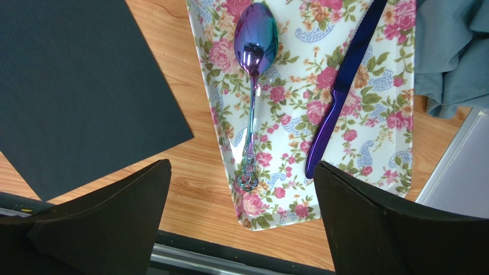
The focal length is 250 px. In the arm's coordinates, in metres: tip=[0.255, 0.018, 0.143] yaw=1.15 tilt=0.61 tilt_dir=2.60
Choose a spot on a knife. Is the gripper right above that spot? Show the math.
Knife: pixel (341, 91)
Going straight down, the gripper lands at: (231, 120)
Error right in the picture ~ 0.119 m
Error up in the picture ~ 0.031 m
Picture right, in the arm's axes = (cos(yaw), sin(yaw)) = (cos(1.15), sin(1.15)) = (0.408, 0.913)
Picture up, in the arm's axes = (-sin(yaw), cos(yaw)) = (-0.913, 0.408)
Move = error right * picture right + error up * picture up = 0.119 * (0.408, 0.913) + 0.031 * (-0.913, 0.408) = (0.020, 0.121) m
New position = tip + move = (0.255, 0.018) + (0.020, 0.121) = (0.275, 0.139) m
Distance to move = sqrt(0.020**2 + 0.121**2) = 0.123 m
Lined up (within 0.02 m)? 0.123 >= 0.02, so no
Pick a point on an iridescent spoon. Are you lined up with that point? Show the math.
Iridescent spoon: pixel (251, 103)
Going straight down, the gripper lands at: (231, 120)
Error right in the picture ~ 0.020 m
Error up in the picture ~ 0.021 m
Picture right, in the arm's axes = (cos(yaw), sin(yaw)) = (cos(1.15), sin(1.15)) = (0.408, 0.913)
Picture up, in the arm's axes = (-sin(yaw), cos(yaw)) = (-0.913, 0.408)
Move = error right * picture right + error up * picture up = 0.020 * (0.408, 0.913) + 0.021 * (-0.913, 0.408) = (-0.011, 0.027) m
New position = tip + move = (0.255, 0.018) + (-0.011, 0.027) = (0.244, 0.045) m
Distance to move = sqrt((-0.011)**2 + 0.027**2) = 0.029 m
Lined up (within 0.02 m)? 0.029 >= 0.02, so no
